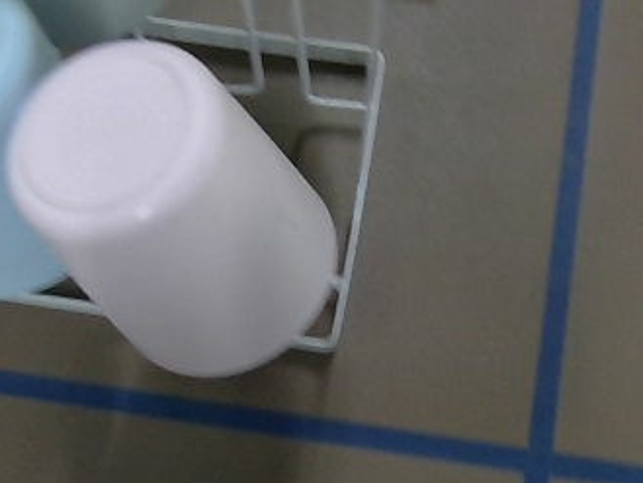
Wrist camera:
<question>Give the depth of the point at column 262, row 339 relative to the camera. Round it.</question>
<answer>About 26cm.</answer>
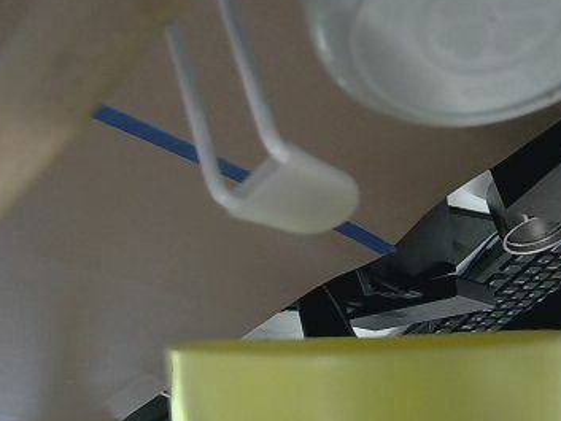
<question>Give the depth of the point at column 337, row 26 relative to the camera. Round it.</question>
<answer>About 11cm.</answer>
